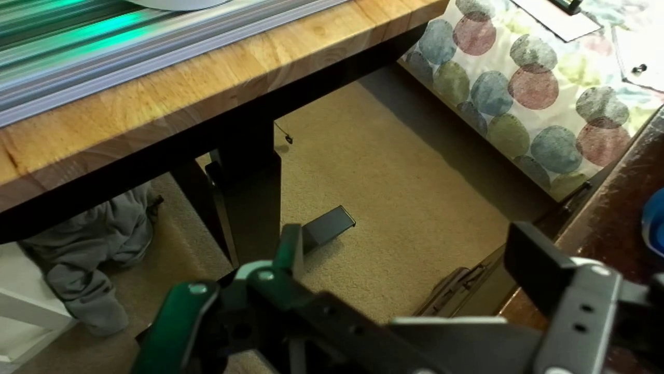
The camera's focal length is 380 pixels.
(1) Compared with the surface at (633,218), is the surface at (293,148) closer to the camera?
Solution: Nope
(2) what depth is the surface at (324,343) at
In m, please.
Solution: 0.08 metres
(3) Please tell me the depth of the surface at (358,110) as seen from the camera. In m, please.
Solution: 1.46 metres
